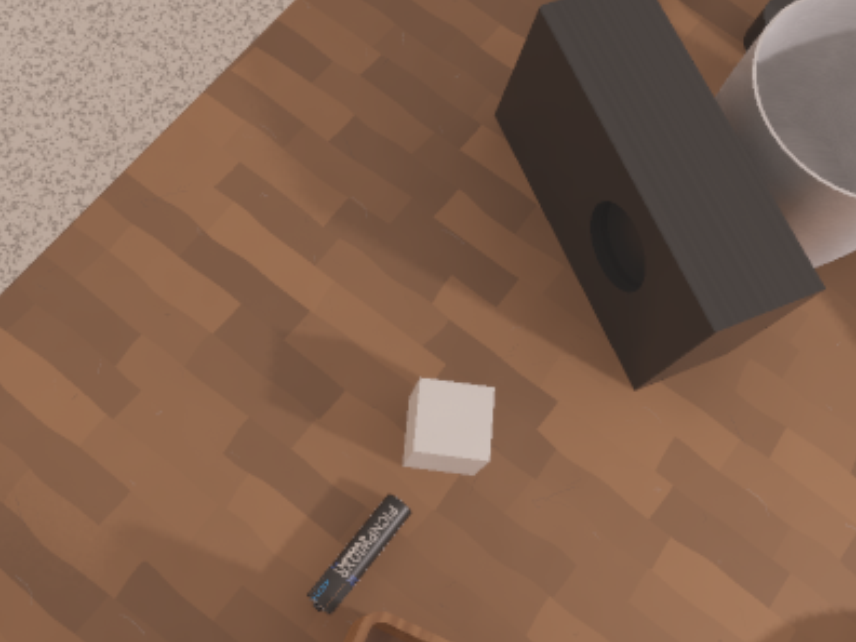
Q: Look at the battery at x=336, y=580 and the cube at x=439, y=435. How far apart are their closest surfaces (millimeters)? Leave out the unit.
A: 12
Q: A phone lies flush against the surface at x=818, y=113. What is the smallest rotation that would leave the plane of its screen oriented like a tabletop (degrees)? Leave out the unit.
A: 82
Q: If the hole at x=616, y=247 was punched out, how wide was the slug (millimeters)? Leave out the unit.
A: 33
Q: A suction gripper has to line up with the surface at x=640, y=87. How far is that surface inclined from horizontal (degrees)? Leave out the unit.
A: 0
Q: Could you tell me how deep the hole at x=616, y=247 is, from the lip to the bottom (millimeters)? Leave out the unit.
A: 7
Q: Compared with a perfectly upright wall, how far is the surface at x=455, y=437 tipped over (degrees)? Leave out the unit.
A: 90
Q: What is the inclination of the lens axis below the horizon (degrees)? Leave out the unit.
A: 68
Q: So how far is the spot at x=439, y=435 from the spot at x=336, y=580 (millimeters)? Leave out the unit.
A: 58
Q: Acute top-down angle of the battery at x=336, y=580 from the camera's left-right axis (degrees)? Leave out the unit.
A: 53
